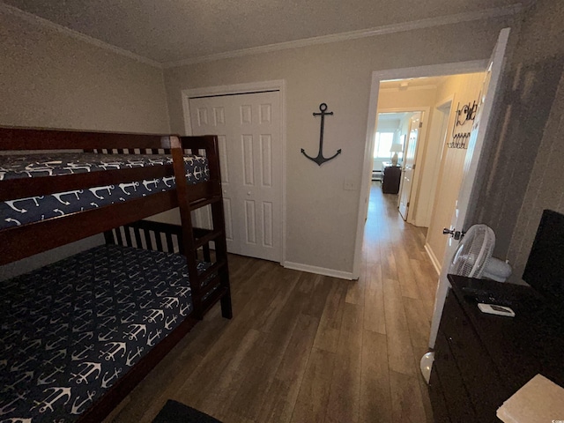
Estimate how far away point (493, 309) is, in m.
0.93
